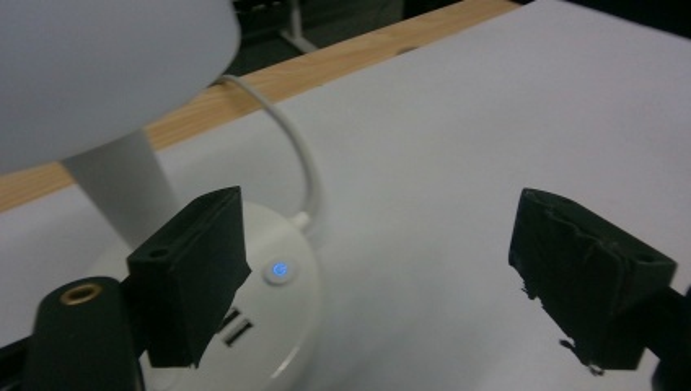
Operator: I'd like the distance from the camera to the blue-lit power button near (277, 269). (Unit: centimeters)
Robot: 17.2 cm.
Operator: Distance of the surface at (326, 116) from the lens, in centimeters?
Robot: 30.7 cm.
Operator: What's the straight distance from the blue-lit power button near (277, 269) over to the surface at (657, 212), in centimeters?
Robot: 25.4 cm.
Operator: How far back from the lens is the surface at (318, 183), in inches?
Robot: 10.0 in.
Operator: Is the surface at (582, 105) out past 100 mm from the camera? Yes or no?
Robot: Yes.
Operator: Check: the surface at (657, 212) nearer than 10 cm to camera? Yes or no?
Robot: No.
